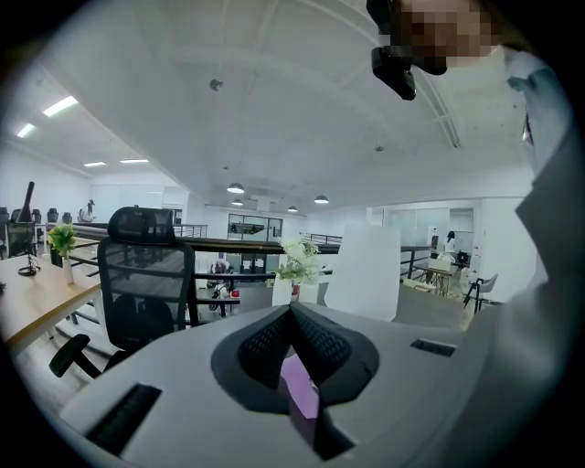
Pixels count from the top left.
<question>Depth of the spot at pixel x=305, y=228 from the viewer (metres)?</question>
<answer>7.766</answer>
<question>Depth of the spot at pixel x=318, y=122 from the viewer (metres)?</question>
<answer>2.432</answer>
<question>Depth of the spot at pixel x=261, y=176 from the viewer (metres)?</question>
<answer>4.770</answer>
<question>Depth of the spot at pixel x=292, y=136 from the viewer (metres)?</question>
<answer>2.902</answer>
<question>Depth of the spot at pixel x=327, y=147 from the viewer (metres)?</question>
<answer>3.203</answer>
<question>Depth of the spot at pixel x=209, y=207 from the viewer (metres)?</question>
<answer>6.210</answer>
